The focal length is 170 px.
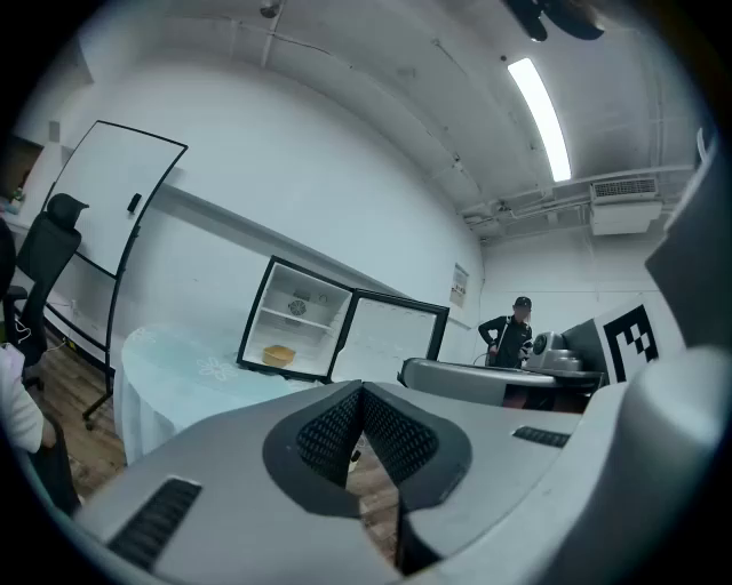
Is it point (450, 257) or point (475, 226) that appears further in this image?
point (475, 226)

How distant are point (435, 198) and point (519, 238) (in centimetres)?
174.2

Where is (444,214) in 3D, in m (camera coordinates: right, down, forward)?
(1.048, -1.067, 2.096)

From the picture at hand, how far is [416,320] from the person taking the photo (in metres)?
0.64

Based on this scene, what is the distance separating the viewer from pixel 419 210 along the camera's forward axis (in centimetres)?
181.3

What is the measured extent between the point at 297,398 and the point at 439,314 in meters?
0.61

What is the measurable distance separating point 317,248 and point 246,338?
818mm

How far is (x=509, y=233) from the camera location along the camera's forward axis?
2329mm

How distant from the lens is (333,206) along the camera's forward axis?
4.192 feet

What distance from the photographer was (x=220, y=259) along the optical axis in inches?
38.12

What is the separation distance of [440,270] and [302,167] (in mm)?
1807

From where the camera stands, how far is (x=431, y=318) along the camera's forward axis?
2.020ft

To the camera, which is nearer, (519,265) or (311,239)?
(311,239)

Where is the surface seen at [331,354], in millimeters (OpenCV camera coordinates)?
(-166, 290, 772)

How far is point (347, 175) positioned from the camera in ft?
4.39

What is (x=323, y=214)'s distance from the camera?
123.4 centimetres

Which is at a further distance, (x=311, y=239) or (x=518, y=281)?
(x=518, y=281)
